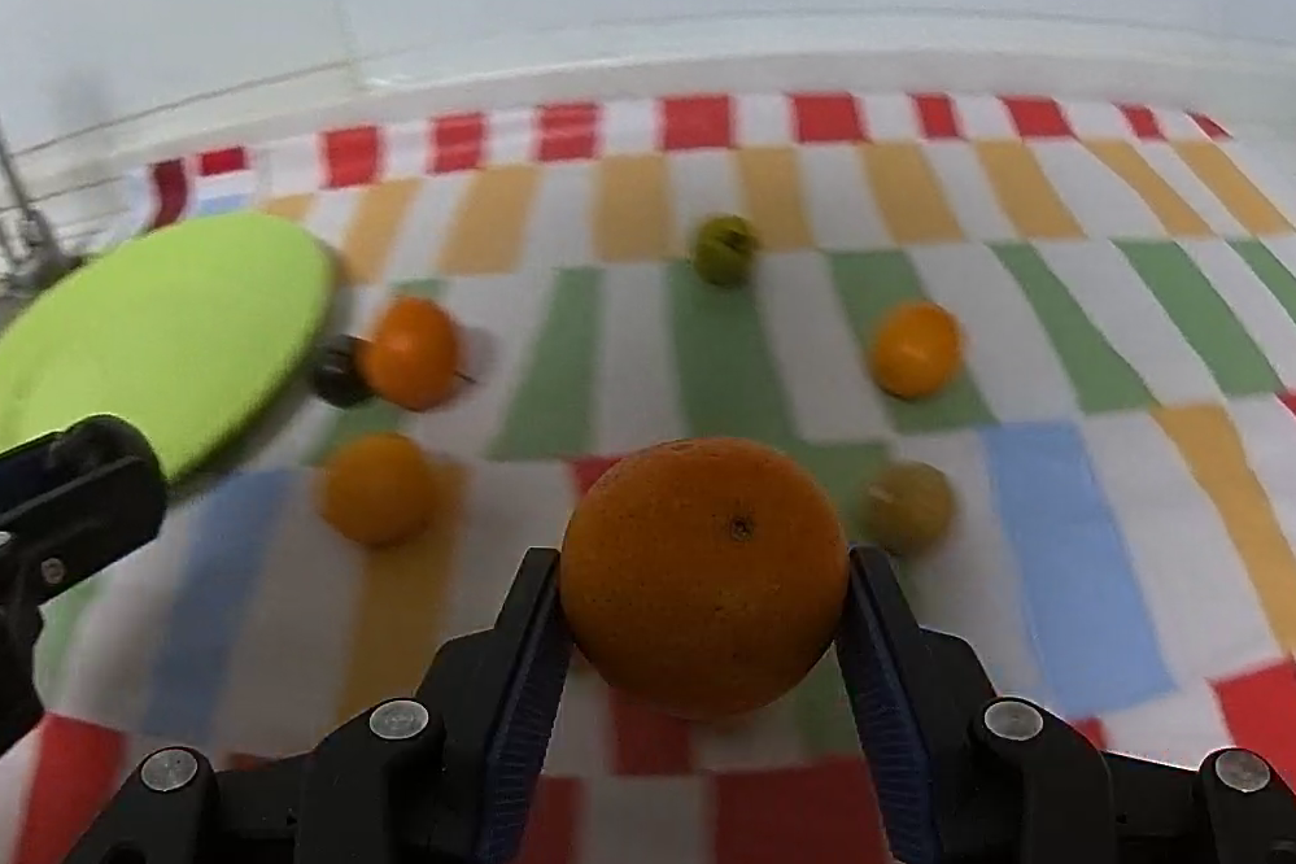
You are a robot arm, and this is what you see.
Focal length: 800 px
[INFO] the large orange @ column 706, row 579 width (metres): 0.039
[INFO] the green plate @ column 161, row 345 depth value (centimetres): 31.6
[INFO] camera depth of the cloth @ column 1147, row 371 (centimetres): 28.1
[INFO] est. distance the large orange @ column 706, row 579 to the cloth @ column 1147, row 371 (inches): 10.0
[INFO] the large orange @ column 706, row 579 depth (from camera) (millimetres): 97
